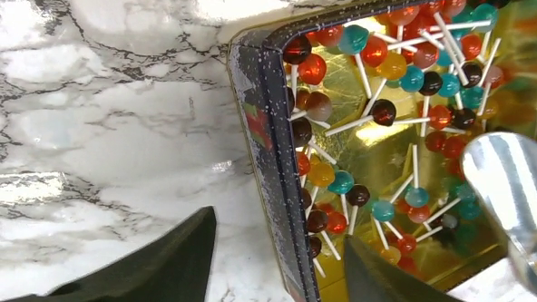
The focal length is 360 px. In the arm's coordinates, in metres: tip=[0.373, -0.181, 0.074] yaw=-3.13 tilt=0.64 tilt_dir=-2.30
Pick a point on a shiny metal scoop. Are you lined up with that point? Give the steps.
Shiny metal scoop: pixel (527, 190)
Where the gripper would land if lowered straight down: (235, 196)
Gap right in the picture ≈ 0.153 m
Gap up in the picture ≈ -0.001 m
Picture right, in the arm's axes = (cos(yaw), sin(yaw)) = (cos(-3.13), sin(-3.13)) = (-1.000, -0.012)
Picture up, in the arm's axes = (-sin(yaw), cos(yaw)) = (0.012, -1.000)
Move = gap right × picture right + gap up × picture up = 0.153 × (-1.000, -0.012) + (-0.001) × (0.012, -1.000) = (-0.153, -0.001) m
New position = tip + move = (0.373, -0.181) + (-0.153, -0.001) = (0.220, -0.182) m
Distance to move = √((-0.153)² + (-0.001)²) = 0.153 m
Lined up (within 0.02 m)? 0.153 ≥ 0.02, so no
